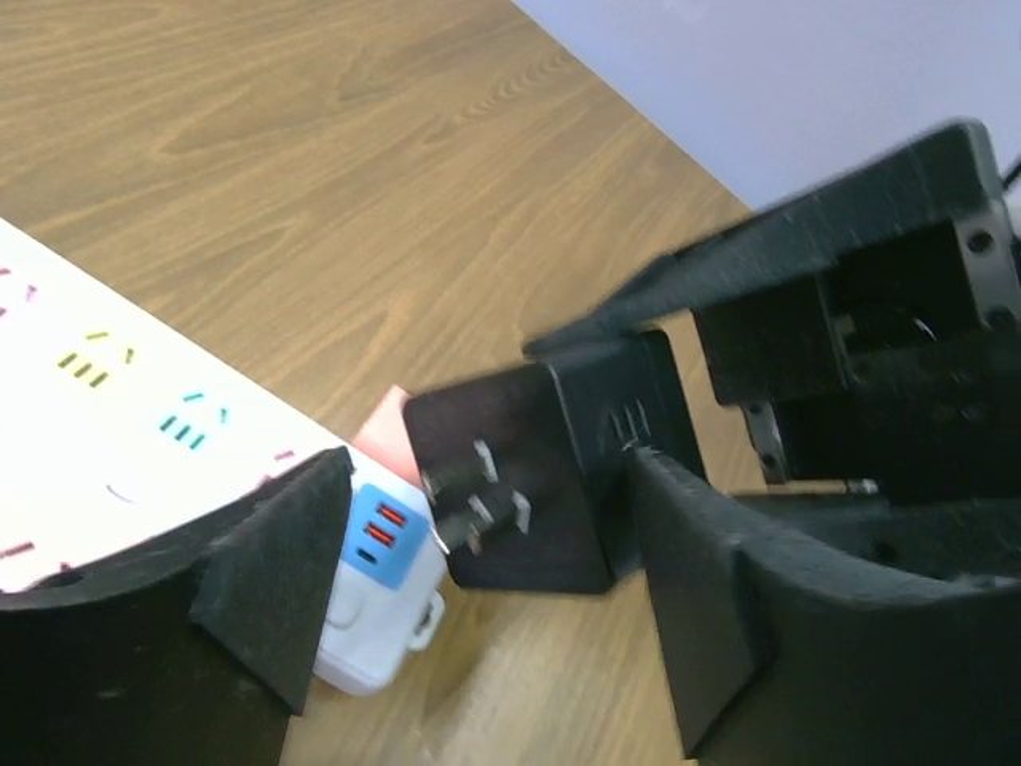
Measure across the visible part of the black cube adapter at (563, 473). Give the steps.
True span ≈ 5.7 cm
Edge pixels: (531, 360), (597, 592)
Span in pixels = sqrt((597 - 531)^2 + (592 - 360)^2) = 241 px
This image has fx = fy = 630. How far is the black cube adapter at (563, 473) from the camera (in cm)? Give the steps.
Depth = focal length * true span / span in pixels = 630 * 5.7 / 241 = 14.9 cm
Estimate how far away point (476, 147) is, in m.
0.47
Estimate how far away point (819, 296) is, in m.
0.19
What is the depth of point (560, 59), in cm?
61.1
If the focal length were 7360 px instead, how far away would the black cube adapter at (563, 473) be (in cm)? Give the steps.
Depth = focal length * true span / span in pixels = 7360 * 5.7 / 241 = 174.1 cm
